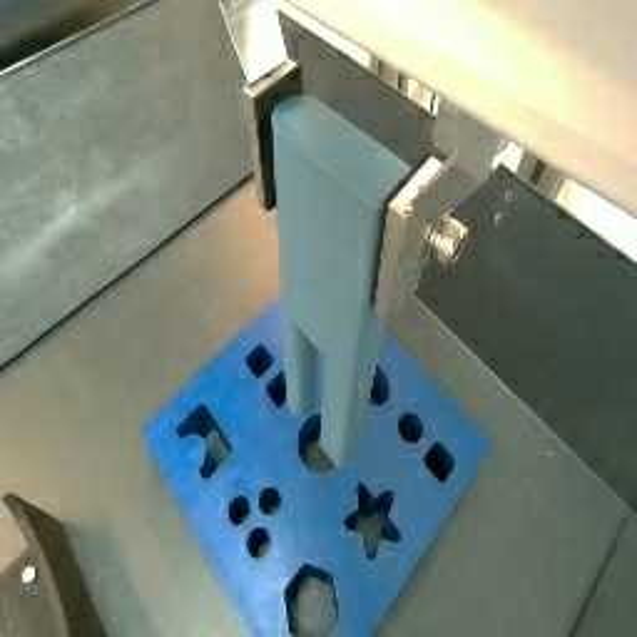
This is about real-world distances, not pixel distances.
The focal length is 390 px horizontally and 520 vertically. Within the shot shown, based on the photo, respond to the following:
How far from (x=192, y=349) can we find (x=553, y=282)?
381 mm

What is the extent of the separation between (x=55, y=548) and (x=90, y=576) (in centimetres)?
3.9

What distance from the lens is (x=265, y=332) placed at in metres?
0.408

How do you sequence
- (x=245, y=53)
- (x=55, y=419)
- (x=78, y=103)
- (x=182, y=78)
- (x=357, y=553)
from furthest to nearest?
1. (x=182, y=78)
2. (x=78, y=103)
3. (x=55, y=419)
4. (x=357, y=553)
5. (x=245, y=53)

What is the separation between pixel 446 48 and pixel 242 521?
1.126 ft

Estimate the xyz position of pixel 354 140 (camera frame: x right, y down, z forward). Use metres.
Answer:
(0.014, -0.043, 0.125)

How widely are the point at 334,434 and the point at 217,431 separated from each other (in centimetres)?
21.5

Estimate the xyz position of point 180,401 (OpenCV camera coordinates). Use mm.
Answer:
(-127, 61, 376)

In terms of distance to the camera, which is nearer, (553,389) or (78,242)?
(553,389)

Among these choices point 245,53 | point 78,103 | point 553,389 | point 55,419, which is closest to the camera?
point 245,53

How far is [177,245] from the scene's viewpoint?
1.737 feet

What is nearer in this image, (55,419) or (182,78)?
(55,419)

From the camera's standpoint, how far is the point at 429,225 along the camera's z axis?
0.110m

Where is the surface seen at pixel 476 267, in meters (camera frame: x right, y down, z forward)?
(0.175, -0.040, 0.410)

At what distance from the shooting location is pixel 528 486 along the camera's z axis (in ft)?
1.253

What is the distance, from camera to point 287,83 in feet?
0.435

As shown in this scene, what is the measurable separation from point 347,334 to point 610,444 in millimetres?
356

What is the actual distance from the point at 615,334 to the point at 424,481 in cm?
19.1

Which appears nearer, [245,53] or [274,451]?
[245,53]

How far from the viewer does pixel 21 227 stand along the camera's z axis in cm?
44.5

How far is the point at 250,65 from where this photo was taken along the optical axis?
12.8cm

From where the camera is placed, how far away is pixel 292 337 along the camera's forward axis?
190 millimetres

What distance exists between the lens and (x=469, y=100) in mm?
77
